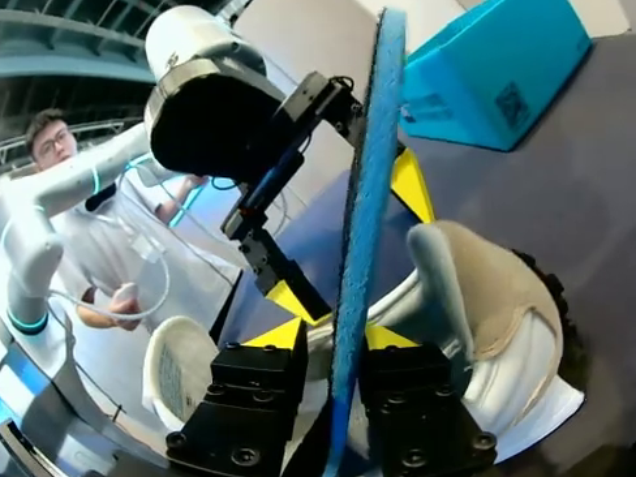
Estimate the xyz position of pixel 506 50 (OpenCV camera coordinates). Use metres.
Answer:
(0.209, -0.207, 0.196)

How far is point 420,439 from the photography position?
0.160ft

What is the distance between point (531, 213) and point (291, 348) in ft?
0.706

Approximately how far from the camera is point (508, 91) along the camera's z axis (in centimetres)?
21.7

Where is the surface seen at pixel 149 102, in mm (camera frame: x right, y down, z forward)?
(-97, -74, 120)

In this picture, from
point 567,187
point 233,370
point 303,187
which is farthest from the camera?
point 303,187

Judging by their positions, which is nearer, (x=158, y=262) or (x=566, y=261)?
(x=566, y=261)

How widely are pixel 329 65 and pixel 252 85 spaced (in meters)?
1.661

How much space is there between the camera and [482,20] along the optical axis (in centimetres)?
18.4

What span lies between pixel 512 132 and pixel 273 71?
5.816ft

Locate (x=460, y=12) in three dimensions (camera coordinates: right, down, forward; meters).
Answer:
(0.988, -1.574, 1.233)

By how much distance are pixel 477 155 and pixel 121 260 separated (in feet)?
2.969

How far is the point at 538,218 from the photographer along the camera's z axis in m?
0.169

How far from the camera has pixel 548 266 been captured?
0.140 meters

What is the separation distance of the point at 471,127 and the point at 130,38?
19.278ft

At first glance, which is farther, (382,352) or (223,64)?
(223,64)

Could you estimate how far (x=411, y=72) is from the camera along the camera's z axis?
0.301 metres

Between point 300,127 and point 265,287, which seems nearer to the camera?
point 300,127

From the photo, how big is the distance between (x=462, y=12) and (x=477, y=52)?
1.924 metres

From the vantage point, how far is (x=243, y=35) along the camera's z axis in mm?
1459

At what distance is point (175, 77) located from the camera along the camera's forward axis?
0.112m

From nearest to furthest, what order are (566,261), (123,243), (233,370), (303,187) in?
(233,370) < (566,261) < (123,243) < (303,187)

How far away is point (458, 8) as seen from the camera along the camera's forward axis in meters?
1.223
